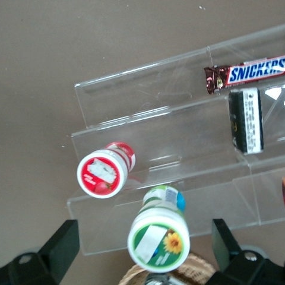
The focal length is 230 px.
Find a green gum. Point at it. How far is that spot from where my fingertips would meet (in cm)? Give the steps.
Where the fingertips would meet: pixel (146, 221), depth ≈ 15.5 cm
Green gum: pixel (159, 237), depth ≈ 19.6 cm
Forward = object depth - fingertip depth = 19.6 - 15.5 = 4.1 cm
Right of the fingertips ≈ 0.9 cm
Down from the fingertips ≈ 2.8 cm
Straight-line distance = sqrt(forward^2 + right^2 + down^2) = sqrt(4.1^2 + 0.9^2 + 2.8^2) = 5.0 cm
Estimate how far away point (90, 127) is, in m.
0.43
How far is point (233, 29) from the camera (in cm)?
37.9
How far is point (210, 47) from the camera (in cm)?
38.6
